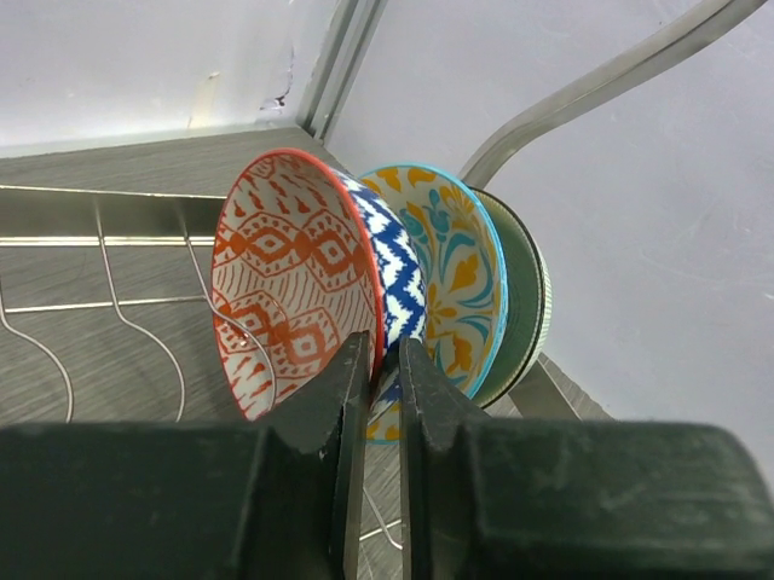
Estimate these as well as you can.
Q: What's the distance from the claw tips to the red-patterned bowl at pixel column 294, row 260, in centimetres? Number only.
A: 7.6
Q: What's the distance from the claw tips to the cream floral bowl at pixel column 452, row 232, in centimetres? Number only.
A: 9.3
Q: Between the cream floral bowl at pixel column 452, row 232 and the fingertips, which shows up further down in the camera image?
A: the fingertips
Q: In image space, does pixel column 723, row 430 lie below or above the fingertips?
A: below
